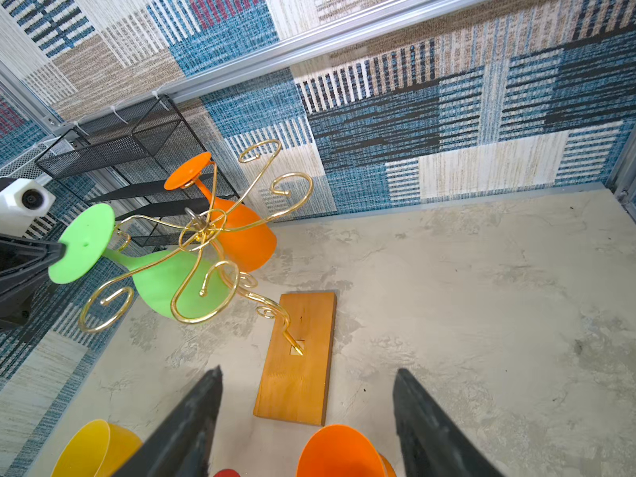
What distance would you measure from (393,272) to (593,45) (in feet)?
1.455

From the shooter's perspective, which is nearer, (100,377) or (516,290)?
(516,290)

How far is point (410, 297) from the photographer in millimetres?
508

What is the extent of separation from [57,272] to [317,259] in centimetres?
46.6

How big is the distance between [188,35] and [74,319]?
0.712 m

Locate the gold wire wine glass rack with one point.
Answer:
(202, 227)

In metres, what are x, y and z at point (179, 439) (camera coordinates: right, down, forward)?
(-0.034, 0.046, 0.065)

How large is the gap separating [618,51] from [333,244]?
1.785 feet

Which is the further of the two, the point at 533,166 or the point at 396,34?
the point at 533,166

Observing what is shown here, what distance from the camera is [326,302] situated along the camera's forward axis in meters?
0.533

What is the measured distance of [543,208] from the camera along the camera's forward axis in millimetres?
538

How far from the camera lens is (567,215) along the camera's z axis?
1.690ft

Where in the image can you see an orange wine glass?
[243, 235]

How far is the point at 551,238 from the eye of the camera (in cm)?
49.7

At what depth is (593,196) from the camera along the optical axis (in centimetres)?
52.3

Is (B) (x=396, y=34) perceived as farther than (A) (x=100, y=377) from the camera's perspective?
No

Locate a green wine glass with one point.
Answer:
(165, 285)

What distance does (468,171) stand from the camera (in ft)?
1.946

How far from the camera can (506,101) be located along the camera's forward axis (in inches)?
19.11

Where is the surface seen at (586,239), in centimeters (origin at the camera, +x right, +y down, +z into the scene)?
(45.7, 0.2, 47.7)
